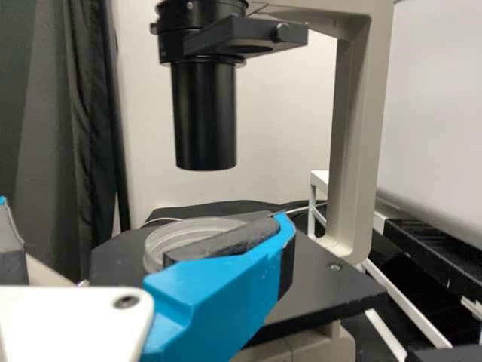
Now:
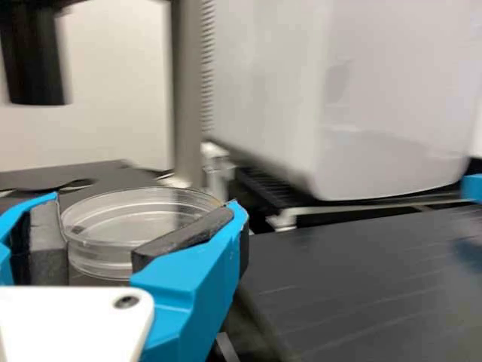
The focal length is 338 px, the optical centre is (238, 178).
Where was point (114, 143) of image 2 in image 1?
[233, 175]
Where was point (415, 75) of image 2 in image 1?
out of view
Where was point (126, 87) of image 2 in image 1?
[247, 121]
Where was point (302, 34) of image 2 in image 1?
out of view
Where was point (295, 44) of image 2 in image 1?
out of view
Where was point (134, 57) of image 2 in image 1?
[256, 91]
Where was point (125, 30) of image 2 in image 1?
[249, 66]
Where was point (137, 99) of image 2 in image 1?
[257, 132]
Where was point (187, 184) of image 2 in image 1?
[347, 249]
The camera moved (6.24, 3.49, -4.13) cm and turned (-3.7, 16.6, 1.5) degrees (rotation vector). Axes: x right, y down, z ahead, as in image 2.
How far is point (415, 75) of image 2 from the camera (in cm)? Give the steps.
Same point in image 1: out of view, so can't triangulate
Depth ≈ 35.8 cm
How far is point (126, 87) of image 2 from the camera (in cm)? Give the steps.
Same point in image 1: (247, 121)
Lens distortion: small
Without the rotation = (247, 121) rotated by (3.7, -16.6, -1.5) degrees = (144, 97)
Disparity in x = 144 - 126 = 18 px
Pixels from centre = 144 - 238 = -94 px
Depth = (focal length × move right - pixels from centre × move ahead) / disparity = (338 × 6.24 - (-94) × (-4.13)) / 18 = (2109.12 - 388.22) / 18 = 1720.9 / 18 = 95.6 cm
